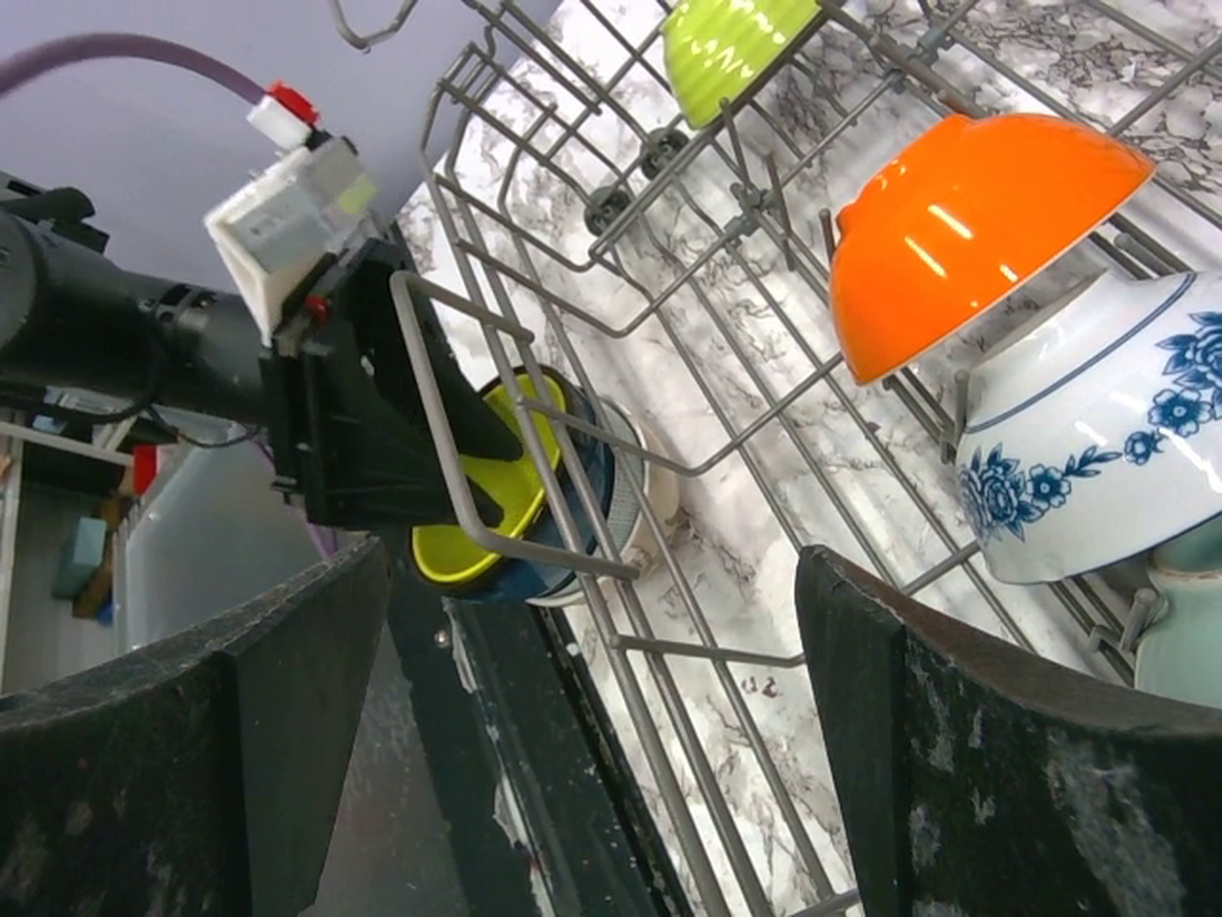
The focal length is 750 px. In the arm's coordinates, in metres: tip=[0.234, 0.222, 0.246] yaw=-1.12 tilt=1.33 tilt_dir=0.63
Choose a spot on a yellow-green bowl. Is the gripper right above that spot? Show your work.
Yellow-green bowl: at (722, 42)
Going straight down, the gripper lands at: (934, 673)
Gap right in the image ≈ -0.017 m
Gap up in the image ≈ 0.286 m
Image right, in the arm's axes = (cos(yaw), sin(yaw)) = (cos(-1.12), sin(-1.12)) = (0.436, -0.900)
Image up, in the arm's axes = (-sin(yaw), cos(yaw)) = (0.900, 0.436)
Move = gap right × image right + gap up × image up = -0.017 × (0.436, -0.900) + 0.286 × (0.900, 0.436) = (0.250, 0.140) m
Target = tip + move = (0.234, 0.222) + (0.250, 0.140) = (0.484, 0.362) m
Length of the move = √(0.250² + 0.140²) = 0.287 m
Lined up (within 0.02 m)? 0.287 ≥ 0.02, so no
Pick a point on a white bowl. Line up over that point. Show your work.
White bowl: at (1089, 459)
Going straight down, the gripper lands at: (934, 673)
Gap right in the image ≈ 0.083 m
Gap up in the image ≈ 0.034 m
Image right, in the arm's axes = (cos(yaw), sin(yaw)) = (cos(-1.12), sin(-1.12)) = (0.436, -0.900)
Image up, in the arm's axes = (-sin(yaw), cos(yaw)) = (0.900, 0.436)
Move = gap right × image right + gap up × image up = 0.083 × (0.436, -0.900) + 0.034 × (0.900, 0.436) = (0.067, -0.060) m
Target = tip + move = (0.234, 0.222) + (0.067, -0.060) = (0.301, 0.162) m
Length of the move = √(0.067² + (-0.060)²) = 0.090 m
Lined up before the move (within 0.02 m)? 0.090 ≥ 0.02, so no
